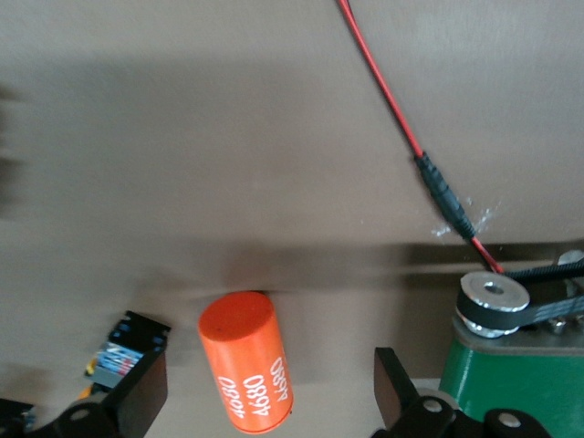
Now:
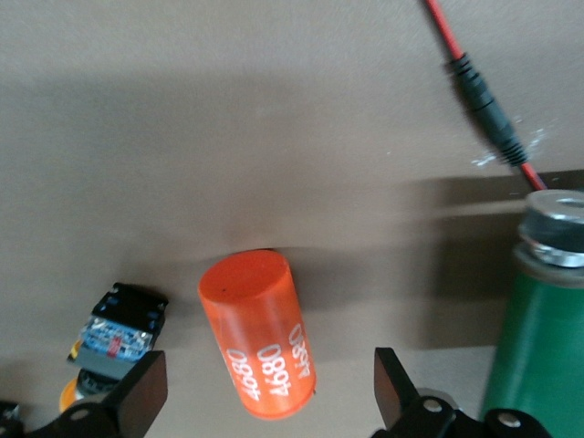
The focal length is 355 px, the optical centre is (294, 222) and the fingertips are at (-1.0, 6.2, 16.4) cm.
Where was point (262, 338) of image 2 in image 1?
[248, 370]
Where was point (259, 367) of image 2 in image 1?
[245, 392]
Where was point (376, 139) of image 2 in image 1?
[352, 210]
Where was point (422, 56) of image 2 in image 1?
[391, 150]
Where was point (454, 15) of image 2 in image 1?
[417, 123]
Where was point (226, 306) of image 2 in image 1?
[220, 343]
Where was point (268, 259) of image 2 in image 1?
[258, 303]
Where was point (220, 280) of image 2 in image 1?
[216, 320]
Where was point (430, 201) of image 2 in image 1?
[396, 260]
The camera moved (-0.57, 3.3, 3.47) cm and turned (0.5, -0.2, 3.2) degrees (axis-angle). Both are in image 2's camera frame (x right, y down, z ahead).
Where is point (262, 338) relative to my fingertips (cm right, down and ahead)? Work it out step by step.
In image 1: (248, 370)
Lens distortion: small
Without the rotation = (248, 370) rotated by (-0.5, 0.2, -3.2) degrees = (258, 376)
Disparity in y = 376 - 338 = 38 px
Pixels from centre = 376 - 222 = 154 px
Depth = (focal length × move down - pixels from centre × move ahead) / disparity = (355 × 3.3 - 154 × 3.47) / 38 = (1171.5 - 534.38) / 38 = 637.12 / 38 = 16.8 cm
Right of the camera = (x - centre x) × depth / focal length = (262 - 294) × 16.8 / 355 = -1.5 cm
Down from the camera = (y - centre y) × depth / focal length = (338 - 222) × 16.8 / 355 = 5.5 cm
From the fingertips = (right, down, depth) - fingertips = (-1.5, 5.5, 16.8) - (-1.0, 6.2, 16.4) = (-0.5, -0.7, 0.4) cm
Between the fingers? yes
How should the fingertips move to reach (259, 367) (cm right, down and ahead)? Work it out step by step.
In image 1: (245, 392)
Lens distortion: small
Without the rotation = (245, 392) rotated by (-0.5, 0.2, -3.2) degrees = (256, 398)
Disparity in y = 398 - 367 = 31 px
Pixels from centre = 398 - 222 = 176 px
Depth = (focal length × move down - pixels from centre × move ahead) / disparity = (355 × 3.3 - 176 × 3.47) / 31 = (1171.5 - 610.72) / 31 = 560.78 / 31 = 18.1 cm
Right of the camera = (x - centre x) × depth / focal length = (259 - 294) × 18.1 / 355 = -1.8 cm
Down from the camera = (y - centre y) × depth / focal length = (367 - 222) × 18.1 / 355 = 7.4 cm
From the fingertips = (right, down, depth) - fingertips = (-1.8, 7.4, 18.1) - (-1.0, 6.2, 16.4) = (-0.8, 1.2, 1.7) cm
Between the fingers? maybe
